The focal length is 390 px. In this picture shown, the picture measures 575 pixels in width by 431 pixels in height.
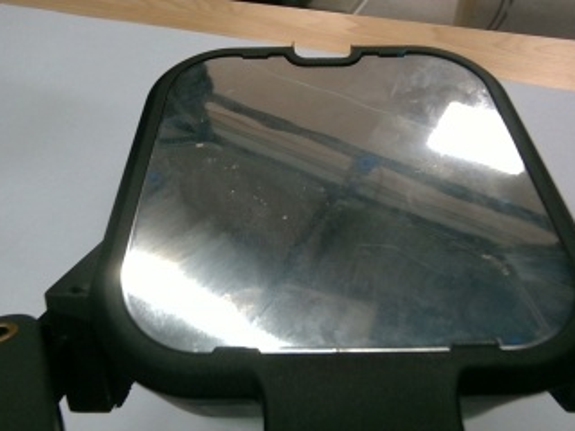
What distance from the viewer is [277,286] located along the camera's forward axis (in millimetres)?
68

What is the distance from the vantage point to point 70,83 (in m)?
0.316

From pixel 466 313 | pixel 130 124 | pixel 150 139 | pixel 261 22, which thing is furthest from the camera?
pixel 261 22

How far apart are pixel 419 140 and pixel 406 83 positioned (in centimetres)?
2.2

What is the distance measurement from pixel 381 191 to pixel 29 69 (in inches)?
14.85

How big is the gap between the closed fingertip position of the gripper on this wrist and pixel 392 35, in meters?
0.286

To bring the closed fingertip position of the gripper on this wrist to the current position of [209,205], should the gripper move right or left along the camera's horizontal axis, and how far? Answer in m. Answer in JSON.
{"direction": "left", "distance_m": 0.025}

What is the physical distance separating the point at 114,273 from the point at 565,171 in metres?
0.222

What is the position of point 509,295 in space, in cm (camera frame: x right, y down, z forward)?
(3.8, 1.4, 6.7)

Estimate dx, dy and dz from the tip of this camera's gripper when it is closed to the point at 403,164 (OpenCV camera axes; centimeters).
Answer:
(1.6, -1.8, -2.8)

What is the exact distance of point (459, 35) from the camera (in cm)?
32.2

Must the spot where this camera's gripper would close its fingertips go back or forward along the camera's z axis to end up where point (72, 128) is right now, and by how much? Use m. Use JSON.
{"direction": "forward", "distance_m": 0.167}

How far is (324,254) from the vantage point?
72 millimetres

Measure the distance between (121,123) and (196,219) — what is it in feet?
0.763

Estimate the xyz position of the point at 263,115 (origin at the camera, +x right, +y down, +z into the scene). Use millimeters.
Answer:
(-6, -24, 95)

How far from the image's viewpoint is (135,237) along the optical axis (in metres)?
0.075

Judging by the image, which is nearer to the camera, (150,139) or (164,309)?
(164,309)

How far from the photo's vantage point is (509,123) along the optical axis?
0.299ft

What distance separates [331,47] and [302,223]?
297 mm

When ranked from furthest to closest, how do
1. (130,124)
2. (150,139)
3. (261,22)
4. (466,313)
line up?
(261,22) → (130,124) → (150,139) → (466,313)

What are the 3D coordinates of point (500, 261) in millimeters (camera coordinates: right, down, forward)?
(39, 8, 71)

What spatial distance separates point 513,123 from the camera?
3.60 inches

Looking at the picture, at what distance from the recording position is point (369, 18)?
35.7 cm

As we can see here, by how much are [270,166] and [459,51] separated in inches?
11.31

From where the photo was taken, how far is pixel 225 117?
9.5cm

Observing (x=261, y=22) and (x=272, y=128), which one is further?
(x=261, y=22)

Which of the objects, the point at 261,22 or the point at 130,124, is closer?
the point at 130,124
